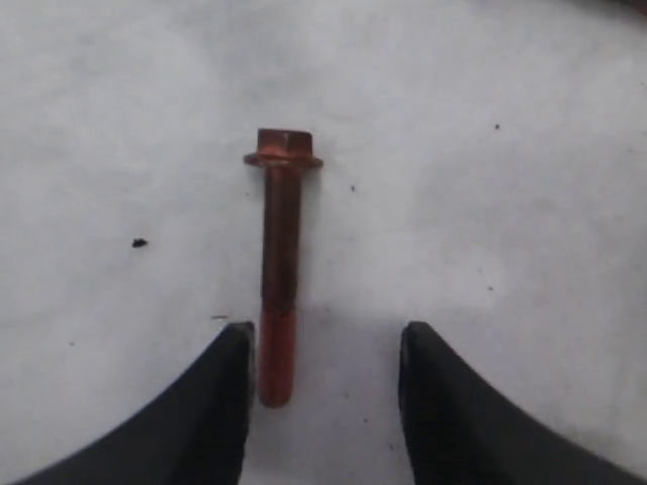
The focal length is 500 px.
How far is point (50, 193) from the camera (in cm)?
13.3
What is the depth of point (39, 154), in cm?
13.1
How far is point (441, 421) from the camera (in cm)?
8.4
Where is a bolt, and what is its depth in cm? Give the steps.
Location: (280, 263)
Opposite edges: (283, 129), (283, 404)
Apparent size = 404 - 129 = 275 px
Actual size ~ 7.3 cm
Distance = focal length * actual size / apparent size = 500 * 7.3 / 275 = 13.3 cm
